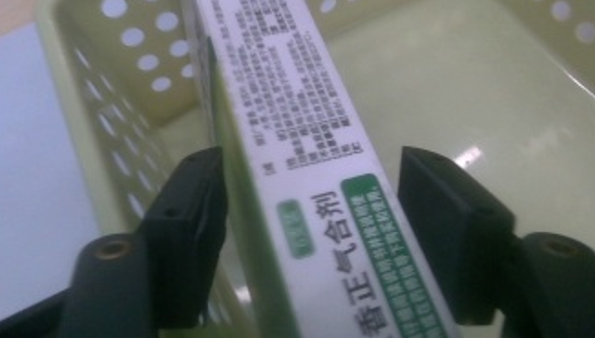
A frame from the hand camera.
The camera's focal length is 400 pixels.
<question>please estimate depth for the spot at pixel x=486, y=21
Give it in millimeters. Return JSON.</question>
<answer>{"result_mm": 210}</answer>
<question>camera to the box located at x=298, y=117 distance pls
Give it in millimeters. Return JSON.</question>
<answer>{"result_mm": 77}</answer>
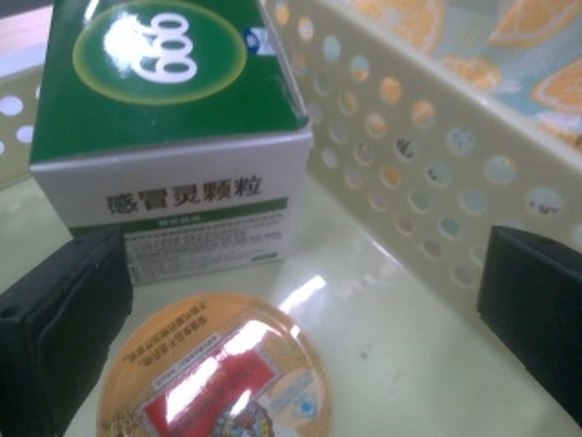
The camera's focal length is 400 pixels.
<question>please estimate depth for the round orange-lidded tub located at x=215, y=374
Give it in millimeters. Return JSON.</question>
<answer>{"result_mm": 121}</answer>
<question>camera to the basket located at x=424, y=155 distance pls
Give it in millimeters. Return JSON.</question>
<answer>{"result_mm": 144}</answer>
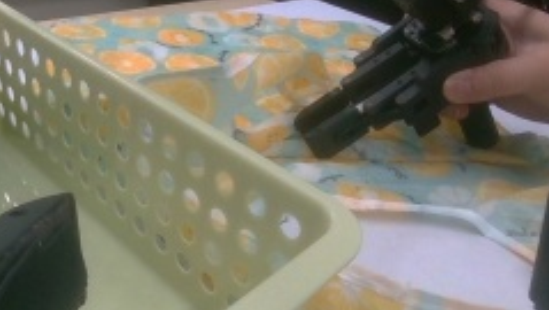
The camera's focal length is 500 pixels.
<question>please estimate depth for the basket located at x=150, y=182
Give it in millimeters. Return JSON.</question>
<answer>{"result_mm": 204}</answer>
<question>camera to the spot at pixel x=5, y=49 distance pls
Give it in millimeters. Return JSON.</question>
<answer>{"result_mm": 262}</answer>
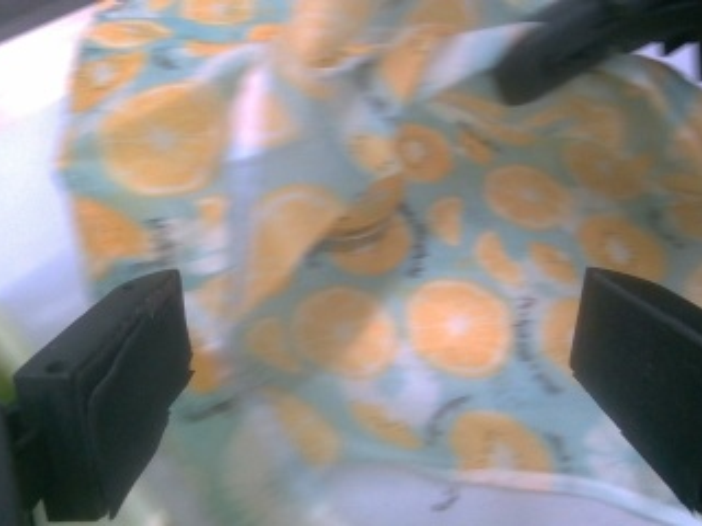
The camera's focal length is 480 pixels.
<question>please estimate depth for the printed cloth bag located at x=439, y=318
Give it in millimeters. Return JSON.</question>
<answer>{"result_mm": 233}</answer>
<question>camera to the spot at pixel x=301, y=470 distance pls
Give it in millimeters. Return JSON.</question>
<answer>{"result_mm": 193}</answer>
